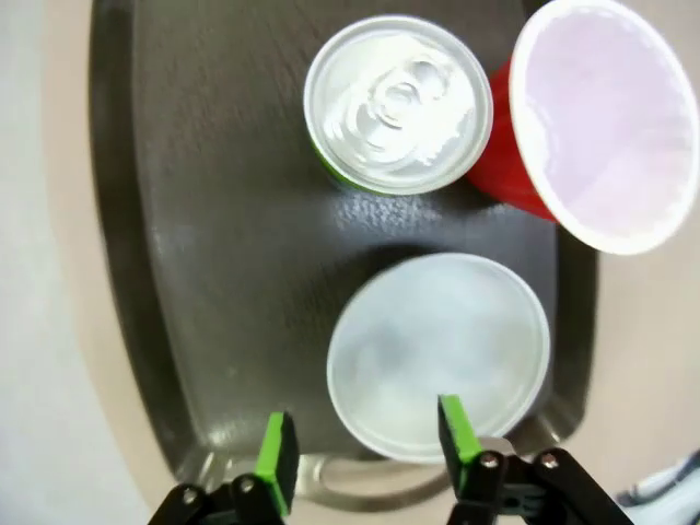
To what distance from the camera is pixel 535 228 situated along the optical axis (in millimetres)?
224

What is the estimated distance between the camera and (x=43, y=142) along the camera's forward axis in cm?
18.7

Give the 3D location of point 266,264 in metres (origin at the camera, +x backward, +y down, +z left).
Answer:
(-0.221, -0.004, 0.043)

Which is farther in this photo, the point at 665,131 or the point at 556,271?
the point at 556,271

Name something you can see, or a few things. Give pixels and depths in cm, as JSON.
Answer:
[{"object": "bowl", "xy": [438, 352], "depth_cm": 21.3}, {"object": "can", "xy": [396, 104], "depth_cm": 12.5}]

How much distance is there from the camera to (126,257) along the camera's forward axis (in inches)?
8.08

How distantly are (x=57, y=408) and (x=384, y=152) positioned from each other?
27.5 centimetres

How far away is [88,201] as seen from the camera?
0.197 m

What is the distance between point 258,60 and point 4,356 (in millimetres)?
267

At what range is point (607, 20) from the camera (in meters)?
0.109

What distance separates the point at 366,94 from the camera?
4.94 inches

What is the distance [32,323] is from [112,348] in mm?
65

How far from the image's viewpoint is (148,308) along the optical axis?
0.215 metres

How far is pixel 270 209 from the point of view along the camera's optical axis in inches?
8.45

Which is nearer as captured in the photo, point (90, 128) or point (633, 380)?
point (90, 128)

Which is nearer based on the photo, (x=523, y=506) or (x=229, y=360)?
(x=523, y=506)

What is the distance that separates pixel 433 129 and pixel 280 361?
6.42 inches

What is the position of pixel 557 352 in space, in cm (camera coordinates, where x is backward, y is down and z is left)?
(-24.7, 5.7, -15.1)
